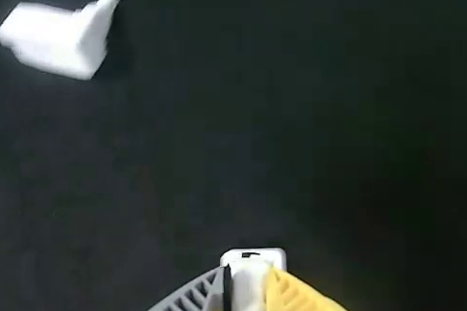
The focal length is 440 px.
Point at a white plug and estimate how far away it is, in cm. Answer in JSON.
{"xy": [51, 39], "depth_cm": 24.9}
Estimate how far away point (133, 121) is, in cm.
24.9
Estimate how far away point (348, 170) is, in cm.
23.6
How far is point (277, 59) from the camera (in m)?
0.253
